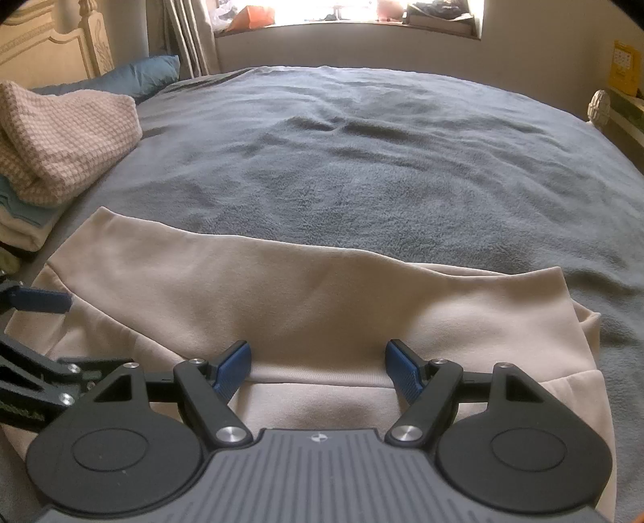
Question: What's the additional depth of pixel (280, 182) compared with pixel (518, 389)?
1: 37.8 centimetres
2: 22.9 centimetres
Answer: 2

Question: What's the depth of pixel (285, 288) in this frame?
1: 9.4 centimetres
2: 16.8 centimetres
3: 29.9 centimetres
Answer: 2

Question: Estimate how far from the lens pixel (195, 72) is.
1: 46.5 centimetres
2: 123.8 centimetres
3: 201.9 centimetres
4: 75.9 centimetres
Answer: 2

